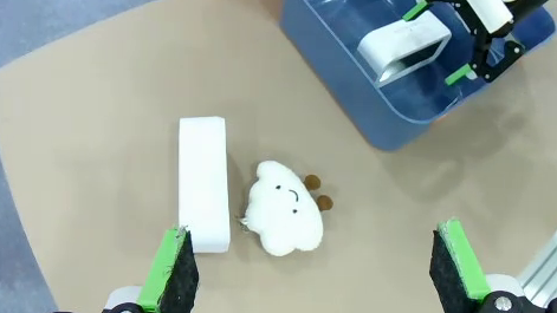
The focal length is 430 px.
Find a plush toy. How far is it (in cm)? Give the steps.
Pixel: (283, 213)
Endpoints: (273, 255), (297, 177)
Size in pixels = √((297 − 273)² + (255 − 177)²) = 82 px
Actual size ≈ 8.8 cm
Depth = focal length × actual size / size in pixels = 430 × 8.8 / 82 = 46.1 cm
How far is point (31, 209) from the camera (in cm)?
40.6
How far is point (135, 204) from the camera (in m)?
0.443
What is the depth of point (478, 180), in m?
0.562
